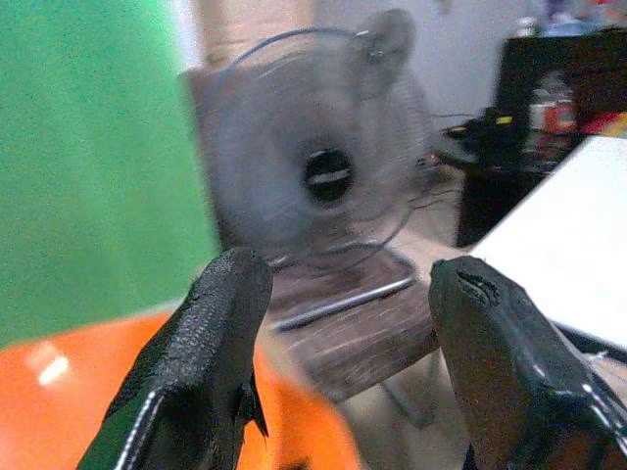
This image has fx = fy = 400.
Let me check the distance from the surface at (x=593, y=311) to the surface at (x=28, y=99). A rough figure will do. Spell it out.
Answer: Forty-eight centimetres
What's the as-the-crow-flies distance from the surface at (x=329, y=180) to the surface at (x=136, y=128)? A rough figure will do. Spell it out.
Answer: Forty-one centimetres
Between the surface at (x=247, y=405) and the surface at (x=329, y=180), which is at greater depth?
Answer: The surface at (x=329, y=180)
Figure out whether the surface at (x=28, y=99) or the surface at (x=183, y=125) is nearer the camera.
Answer: The surface at (x=28, y=99)
Distance of the surface at (x=340, y=395) from the lens? A rough figure will do. Spell it out.
Answer: Seventy-five centimetres
What's the spatial distance between the surface at (x=340, y=395) and the surface at (x=183, y=125)? A rough figure will do. Spell it out.
Answer: Fifty-nine centimetres
Please tell me the depth of the surface at (x=136, y=128) as seen from the camera. A rough figure will do. Spell it out.
Answer: Thirty-two centimetres
